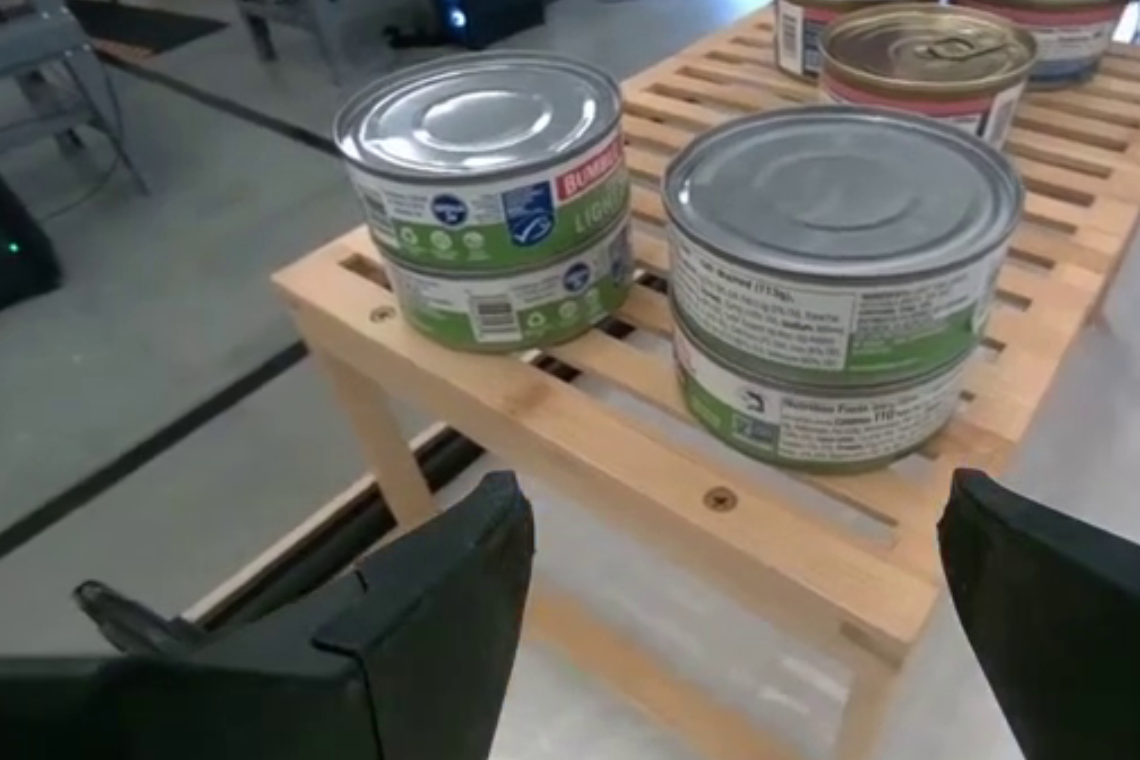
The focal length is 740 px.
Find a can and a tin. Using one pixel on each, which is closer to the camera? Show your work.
Can: pixel (476, 139), depth ≈ 20.7 cm
Tin: pixel (928, 59), depth ≈ 29.6 cm
Compare the depths: 20.7 < 29.6
Answer: can
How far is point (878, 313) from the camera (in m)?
0.155
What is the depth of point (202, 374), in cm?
169.4
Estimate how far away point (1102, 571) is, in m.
0.072
